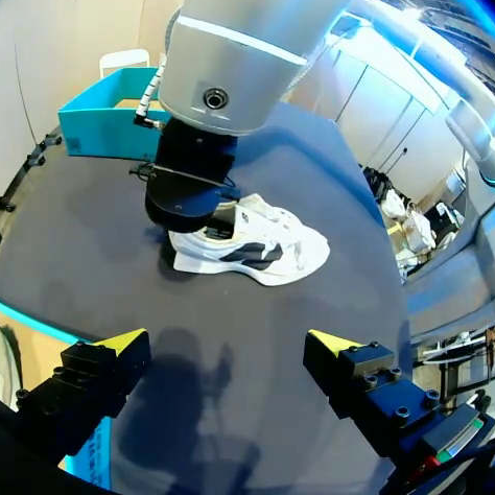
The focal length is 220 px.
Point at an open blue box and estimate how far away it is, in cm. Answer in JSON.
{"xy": [108, 135], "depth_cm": 39.5}
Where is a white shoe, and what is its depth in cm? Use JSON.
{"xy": [263, 248], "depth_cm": 31.9}
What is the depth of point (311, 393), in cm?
29.6
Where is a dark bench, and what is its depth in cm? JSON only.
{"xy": [66, 234], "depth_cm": 33.7}
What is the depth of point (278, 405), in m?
0.278
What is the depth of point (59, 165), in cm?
41.1
